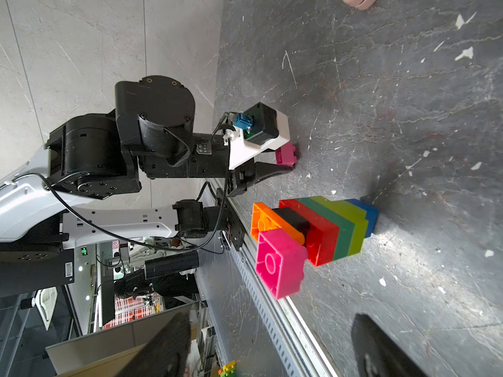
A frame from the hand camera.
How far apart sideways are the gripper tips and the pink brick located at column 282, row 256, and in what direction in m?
0.005 m right
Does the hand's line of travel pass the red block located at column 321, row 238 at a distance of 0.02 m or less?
no
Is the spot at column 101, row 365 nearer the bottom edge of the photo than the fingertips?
yes
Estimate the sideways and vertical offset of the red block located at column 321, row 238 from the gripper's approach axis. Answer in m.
0.039 m right and 0.026 m down
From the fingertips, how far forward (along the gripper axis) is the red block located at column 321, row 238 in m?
approx. 0.092 m
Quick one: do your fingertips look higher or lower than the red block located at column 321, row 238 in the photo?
lower
